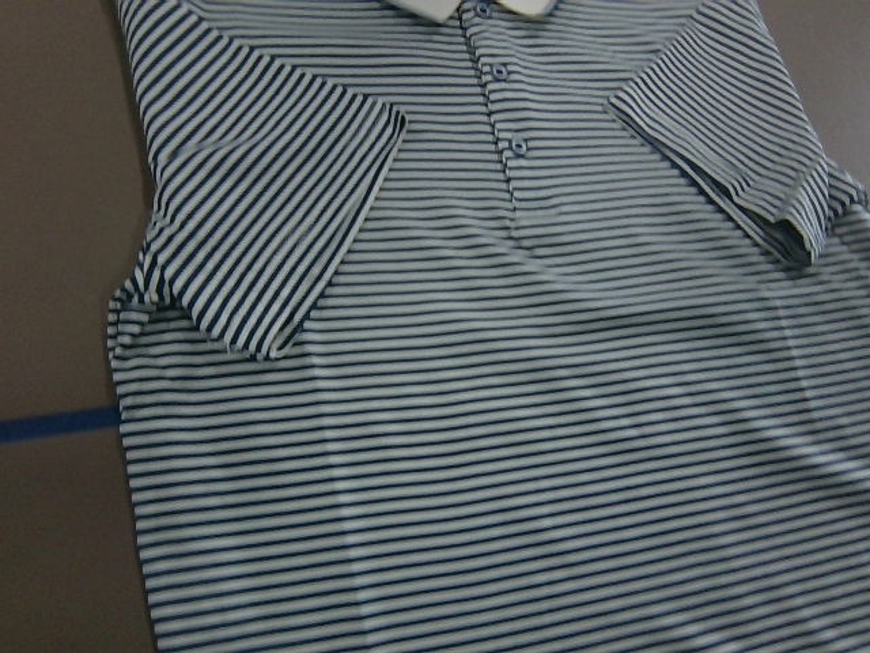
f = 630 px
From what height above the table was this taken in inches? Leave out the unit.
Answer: 12.0
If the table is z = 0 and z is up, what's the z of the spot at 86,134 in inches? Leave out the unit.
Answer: 0.0
